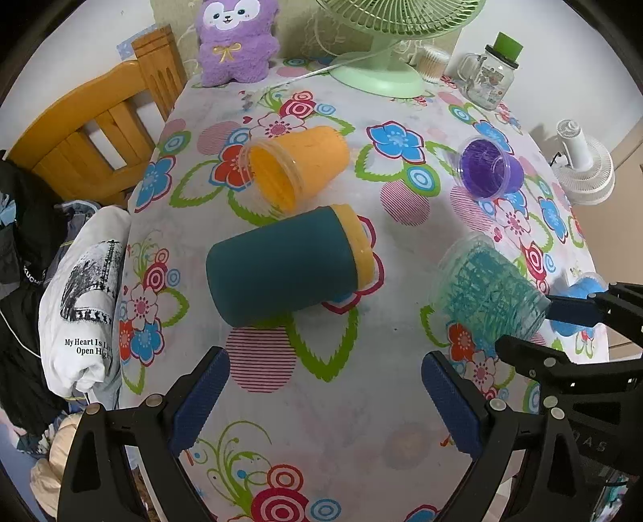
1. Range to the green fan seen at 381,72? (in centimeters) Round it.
30 cm, roughly.
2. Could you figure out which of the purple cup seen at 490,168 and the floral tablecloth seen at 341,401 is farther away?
The purple cup is further.
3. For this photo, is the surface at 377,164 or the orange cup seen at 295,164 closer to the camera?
It looks like the orange cup seen at 295,164 is nearer.
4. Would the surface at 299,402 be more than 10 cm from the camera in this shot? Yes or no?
Yes
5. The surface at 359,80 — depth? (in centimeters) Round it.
It's about 30 cm away.
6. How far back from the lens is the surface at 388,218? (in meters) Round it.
The camera is 0.23 m from the surface at 388,218.
